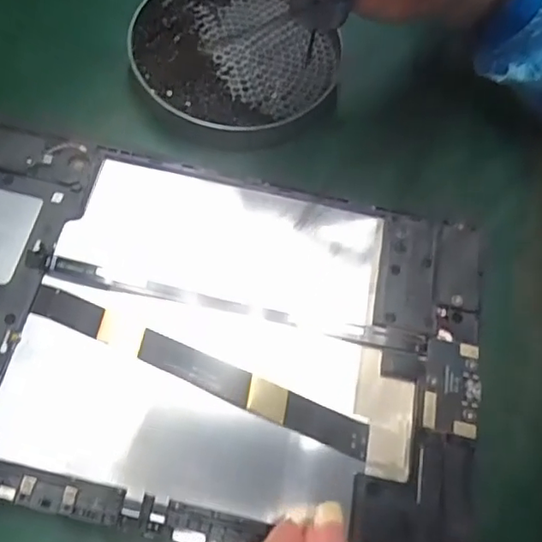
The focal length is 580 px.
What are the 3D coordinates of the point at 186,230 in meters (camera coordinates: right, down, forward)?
(-0.038, -0.018, 0.257)

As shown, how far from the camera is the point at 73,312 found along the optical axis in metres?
0.237

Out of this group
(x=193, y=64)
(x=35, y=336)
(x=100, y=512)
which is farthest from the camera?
(x=193, y=64)

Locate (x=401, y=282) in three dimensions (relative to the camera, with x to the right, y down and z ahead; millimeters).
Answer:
(56, 4, 255)

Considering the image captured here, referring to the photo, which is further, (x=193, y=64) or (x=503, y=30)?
(x=193, y=64)

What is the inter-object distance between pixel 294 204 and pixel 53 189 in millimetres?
110

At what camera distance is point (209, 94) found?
0.983 ft

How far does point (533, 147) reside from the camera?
335 mm

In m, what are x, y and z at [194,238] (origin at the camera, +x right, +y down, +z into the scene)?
(-0.034, -0.015, 0.256)

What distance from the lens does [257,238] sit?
260 millimetres

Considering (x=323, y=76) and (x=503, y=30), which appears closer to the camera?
(x=503, y=30)

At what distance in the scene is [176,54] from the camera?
1.019ft

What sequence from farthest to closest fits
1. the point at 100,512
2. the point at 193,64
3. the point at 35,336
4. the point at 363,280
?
1. the point at 193,64
2. the point at 363,280
3. the point at 35,336
4. the point at 100,512

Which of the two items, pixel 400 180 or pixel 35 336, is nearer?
pixel 35 336

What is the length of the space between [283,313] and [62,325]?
9.1cm

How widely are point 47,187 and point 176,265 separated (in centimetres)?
7.0

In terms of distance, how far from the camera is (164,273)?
0.246 meters

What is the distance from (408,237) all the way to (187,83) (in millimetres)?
143

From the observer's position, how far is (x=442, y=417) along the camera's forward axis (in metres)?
0.236

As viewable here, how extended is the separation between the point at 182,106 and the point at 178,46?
0.150ft

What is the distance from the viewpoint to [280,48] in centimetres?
32.3

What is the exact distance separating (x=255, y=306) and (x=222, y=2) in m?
0.195

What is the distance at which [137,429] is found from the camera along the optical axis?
0.224 meters
